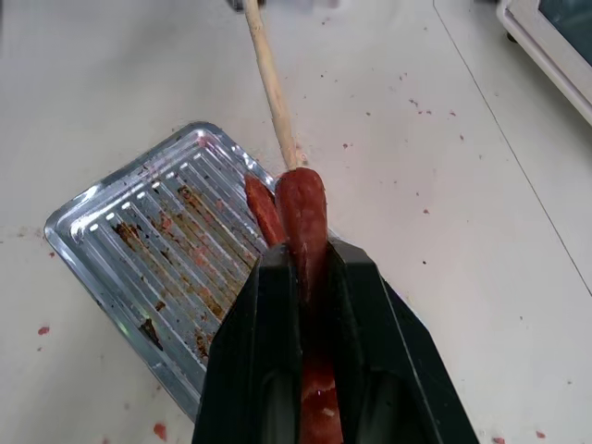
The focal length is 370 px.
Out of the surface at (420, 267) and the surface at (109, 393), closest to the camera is the surface at (109, 393).
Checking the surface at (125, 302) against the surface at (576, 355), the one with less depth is the surface at (125, 302).
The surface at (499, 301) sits 25.6 centimetres from the camera.
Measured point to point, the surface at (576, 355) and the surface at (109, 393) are 29.7 centimetres apart.
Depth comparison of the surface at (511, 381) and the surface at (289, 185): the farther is the surface at (511, 381).
